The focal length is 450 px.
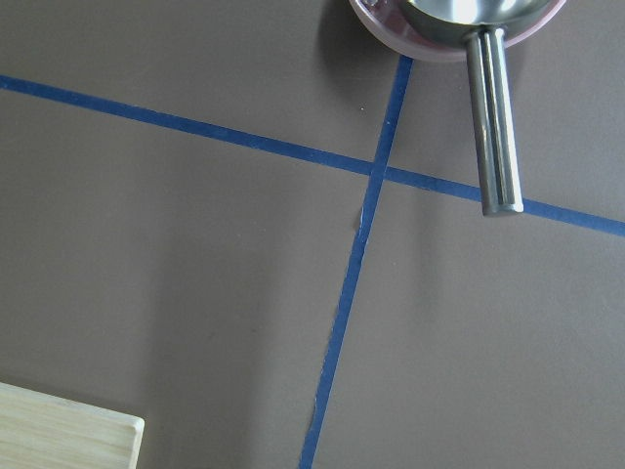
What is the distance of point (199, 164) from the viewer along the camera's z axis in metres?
0.339

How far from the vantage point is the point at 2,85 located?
34.2 centimetres

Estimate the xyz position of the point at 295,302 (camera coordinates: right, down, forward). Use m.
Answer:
(-0.014, 0.052, 0.341)

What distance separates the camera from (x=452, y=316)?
0.338m

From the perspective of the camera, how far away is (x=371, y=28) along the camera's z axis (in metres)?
0.286

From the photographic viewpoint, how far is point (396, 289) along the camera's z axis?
1.110 ft

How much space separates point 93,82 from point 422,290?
29.3 cm

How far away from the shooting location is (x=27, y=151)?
0.343m

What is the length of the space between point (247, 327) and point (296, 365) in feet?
0.154

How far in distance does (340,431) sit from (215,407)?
97 millimetres

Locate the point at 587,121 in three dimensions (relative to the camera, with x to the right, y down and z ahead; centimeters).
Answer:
(20.1, -8.2, 33.0)

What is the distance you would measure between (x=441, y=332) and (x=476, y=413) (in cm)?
6.7

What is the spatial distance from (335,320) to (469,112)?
0.602ft

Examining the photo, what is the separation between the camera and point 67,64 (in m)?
0.340

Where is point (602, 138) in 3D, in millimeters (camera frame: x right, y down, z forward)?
(211, -70, 330)

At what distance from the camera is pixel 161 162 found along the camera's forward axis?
34.0 cm

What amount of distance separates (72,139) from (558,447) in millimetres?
434

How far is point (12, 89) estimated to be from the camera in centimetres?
34.2
